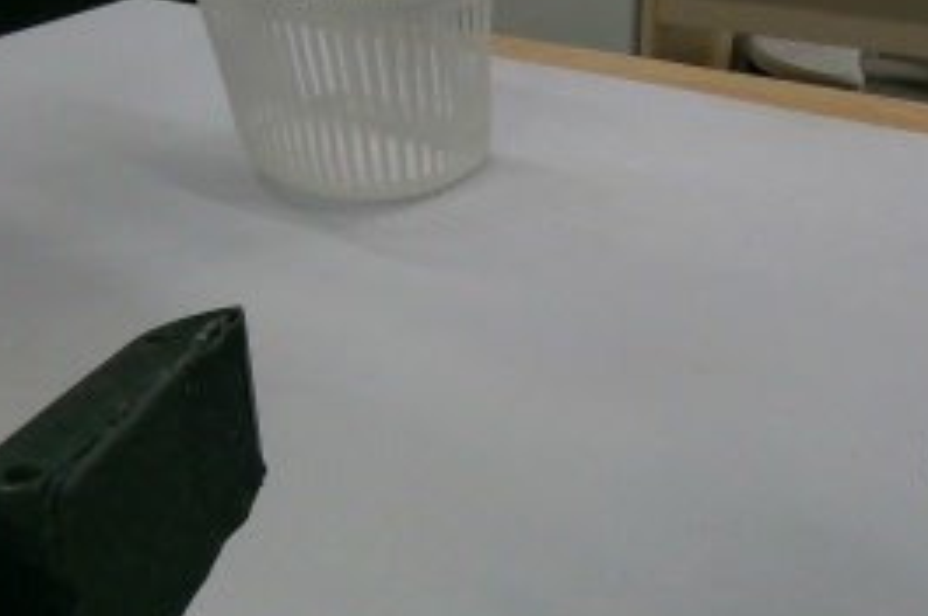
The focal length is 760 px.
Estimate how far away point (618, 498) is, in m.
0.209
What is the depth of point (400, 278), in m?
0.299
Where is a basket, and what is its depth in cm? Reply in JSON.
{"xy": [344, 29], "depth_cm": 29.3}
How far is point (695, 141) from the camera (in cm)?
39.1
